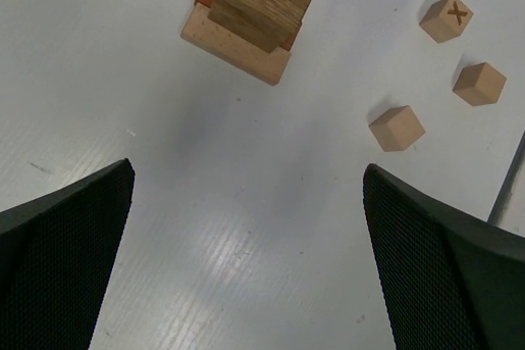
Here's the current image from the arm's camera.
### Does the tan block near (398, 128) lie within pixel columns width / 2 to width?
yes

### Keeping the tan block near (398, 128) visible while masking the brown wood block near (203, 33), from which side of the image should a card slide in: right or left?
left

